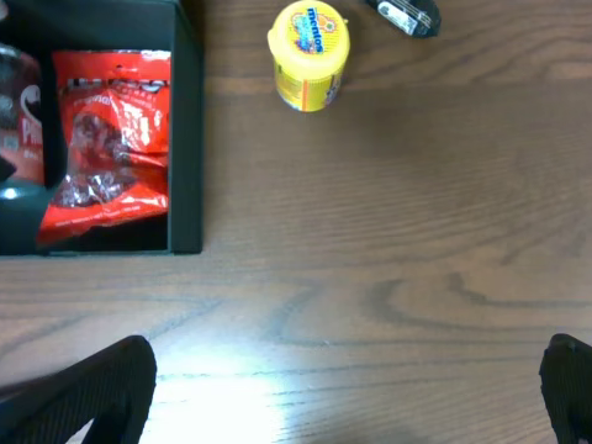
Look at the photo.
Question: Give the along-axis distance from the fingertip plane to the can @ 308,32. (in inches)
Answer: About 9.3 in, forward only.

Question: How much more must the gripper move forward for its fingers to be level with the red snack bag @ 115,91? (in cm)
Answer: Around 24.7 cm to go.

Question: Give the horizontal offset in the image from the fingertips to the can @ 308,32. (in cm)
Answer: From here, 2.7 cm left.

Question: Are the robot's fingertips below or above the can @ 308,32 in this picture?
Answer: In the picture, the robot's fingertips are below the can @ 308,32.

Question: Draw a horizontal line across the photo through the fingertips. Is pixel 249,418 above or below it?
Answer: In the photo, pixel 249,418 is below the fingertips.

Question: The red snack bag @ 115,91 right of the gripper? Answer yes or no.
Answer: No.

